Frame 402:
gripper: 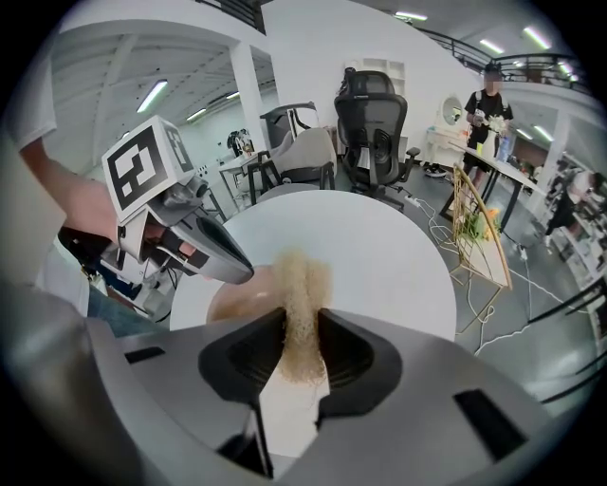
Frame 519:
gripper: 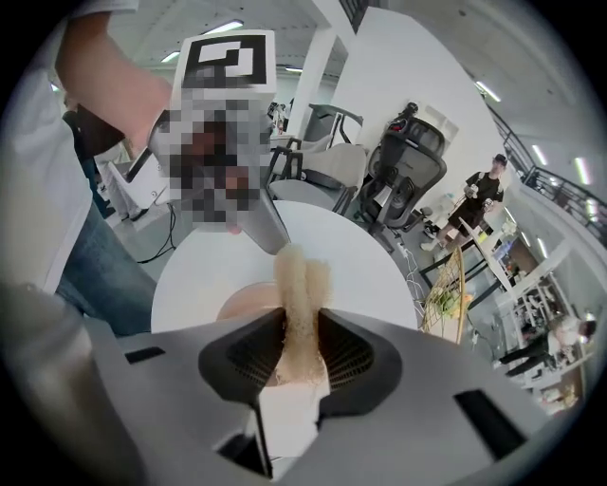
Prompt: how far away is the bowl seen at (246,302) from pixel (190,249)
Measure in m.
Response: About 0.155 m.

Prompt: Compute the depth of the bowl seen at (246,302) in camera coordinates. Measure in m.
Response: About 0.171 m.

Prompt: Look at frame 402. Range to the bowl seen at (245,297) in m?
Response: About 0.181 m.

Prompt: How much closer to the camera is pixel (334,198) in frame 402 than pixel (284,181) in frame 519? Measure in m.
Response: 0.603 m.

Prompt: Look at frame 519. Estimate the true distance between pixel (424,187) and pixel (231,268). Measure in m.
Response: About 1.141 m.

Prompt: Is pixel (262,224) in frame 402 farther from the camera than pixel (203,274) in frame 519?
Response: Yes.

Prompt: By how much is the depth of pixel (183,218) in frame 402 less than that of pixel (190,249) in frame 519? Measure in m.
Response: 0.109 m.

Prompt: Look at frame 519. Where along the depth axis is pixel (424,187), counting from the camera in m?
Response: About 0.761 m.

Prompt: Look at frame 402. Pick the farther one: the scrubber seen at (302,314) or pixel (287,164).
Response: Pixel (287,164).

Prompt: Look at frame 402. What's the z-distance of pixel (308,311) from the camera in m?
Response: About 0.094 m.

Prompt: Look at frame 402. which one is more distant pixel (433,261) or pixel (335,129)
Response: Pixel (335,129).

